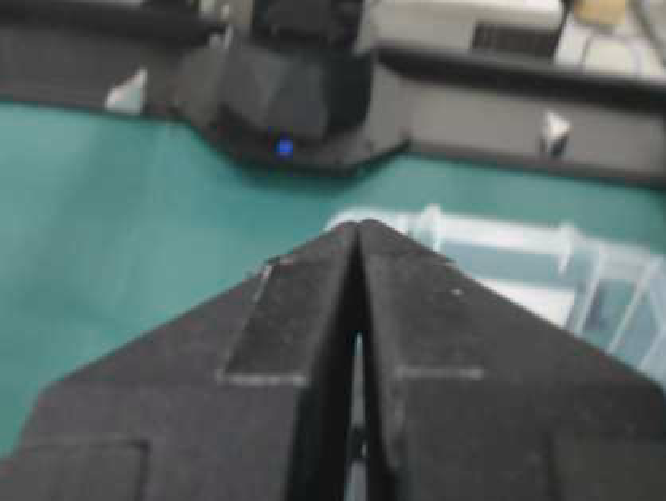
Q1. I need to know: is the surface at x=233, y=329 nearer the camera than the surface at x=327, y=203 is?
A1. Yes

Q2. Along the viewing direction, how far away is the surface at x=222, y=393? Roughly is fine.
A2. I'd say 9cm.

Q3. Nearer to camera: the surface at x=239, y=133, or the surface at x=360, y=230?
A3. The surface at x=360, y=230, I think.

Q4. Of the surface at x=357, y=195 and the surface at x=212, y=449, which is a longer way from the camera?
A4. The surface at x=357, y=195 is further away.

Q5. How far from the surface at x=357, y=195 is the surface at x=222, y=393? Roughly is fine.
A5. Around 71cm.

